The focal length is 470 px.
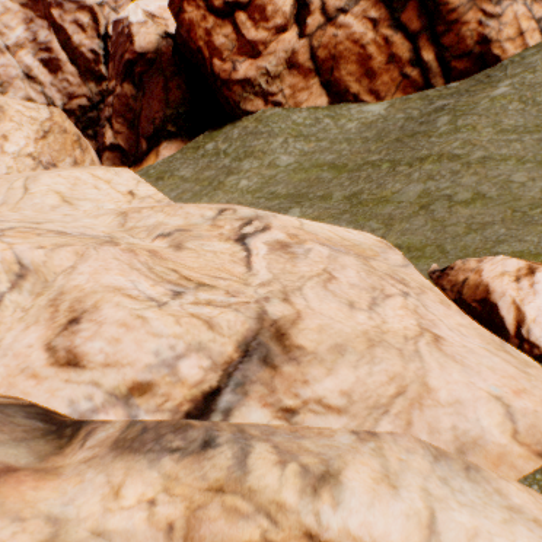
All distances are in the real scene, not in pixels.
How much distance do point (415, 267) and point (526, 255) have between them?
269 centimetres

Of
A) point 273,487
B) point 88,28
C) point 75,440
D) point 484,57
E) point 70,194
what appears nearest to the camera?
point 273,487

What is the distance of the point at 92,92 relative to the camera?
50771 millimetres

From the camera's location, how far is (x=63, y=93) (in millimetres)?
52057

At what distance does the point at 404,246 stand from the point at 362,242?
156 centimetres

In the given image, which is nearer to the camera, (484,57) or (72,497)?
(72,497)

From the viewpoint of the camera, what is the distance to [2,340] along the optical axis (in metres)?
8.05

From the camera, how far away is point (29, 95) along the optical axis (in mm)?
53424

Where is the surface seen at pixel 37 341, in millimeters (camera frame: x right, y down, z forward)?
(-3840, 1163, 7785)

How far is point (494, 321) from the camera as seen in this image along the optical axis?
369 inches

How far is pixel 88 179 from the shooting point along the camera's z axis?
1746 centimetres

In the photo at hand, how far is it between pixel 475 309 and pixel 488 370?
8.41ft

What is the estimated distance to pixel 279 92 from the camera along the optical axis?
30530 millimetres

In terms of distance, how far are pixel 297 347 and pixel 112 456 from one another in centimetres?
347

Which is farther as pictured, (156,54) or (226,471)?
(156,54)

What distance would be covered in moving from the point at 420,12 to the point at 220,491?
1199 inches

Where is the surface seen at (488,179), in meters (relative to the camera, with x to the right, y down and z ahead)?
(7.36, -3.07, 15.51)

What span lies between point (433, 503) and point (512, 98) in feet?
70.9

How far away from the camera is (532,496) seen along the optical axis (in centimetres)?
584

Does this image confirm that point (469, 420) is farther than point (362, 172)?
No

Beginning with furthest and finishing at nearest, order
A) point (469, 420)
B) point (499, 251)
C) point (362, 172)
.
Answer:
point (362, 172)
point (499, 251)
point (469, 420)

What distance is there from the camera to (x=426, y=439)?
696cm

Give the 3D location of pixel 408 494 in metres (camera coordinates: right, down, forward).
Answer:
(1.48, 2.39, 4.94)
